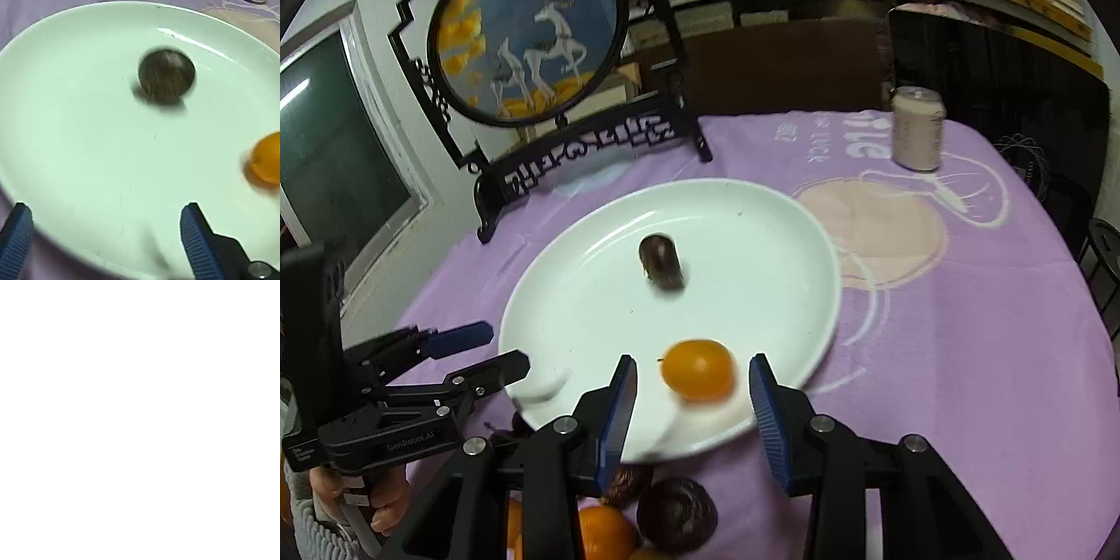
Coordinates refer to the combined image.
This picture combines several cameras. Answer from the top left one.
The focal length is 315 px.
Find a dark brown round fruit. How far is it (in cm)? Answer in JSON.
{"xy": [166, 75], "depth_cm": 21.7}
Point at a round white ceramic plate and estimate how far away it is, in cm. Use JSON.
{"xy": [54, 120], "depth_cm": 21.1}
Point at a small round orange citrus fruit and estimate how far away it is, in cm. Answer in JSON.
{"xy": [279, 157], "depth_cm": 16.9}
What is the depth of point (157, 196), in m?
0.180
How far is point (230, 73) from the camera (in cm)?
26.6
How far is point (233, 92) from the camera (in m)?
0.252
